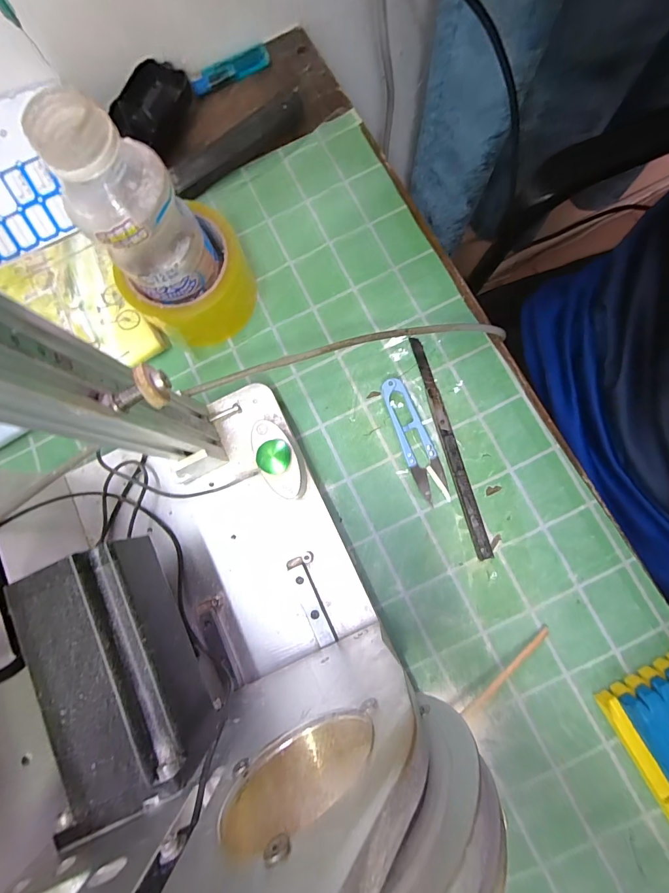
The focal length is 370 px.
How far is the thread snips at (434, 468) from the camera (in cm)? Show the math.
Edge pixels: (398, 377), (448, 501)
Actual size ≈ 10.5 cm
Apparent size = √((448 − 398)² + (501 − 377)²) = 134 px
Distance = focal length × actual size / apparent size = 370 × 10.5 / 134 = 29.0 cm
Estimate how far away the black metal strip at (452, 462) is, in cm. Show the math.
Edge pixels: (412, 337), (487, 559)
Actual size ≈ 18.4 cm
Apparent size = √((487 − 412)² + (559 − 337)²) = 234 px
Distance = focal length × actual size / apparent size = 370 × 18.4 / 234 = 29.1 cm
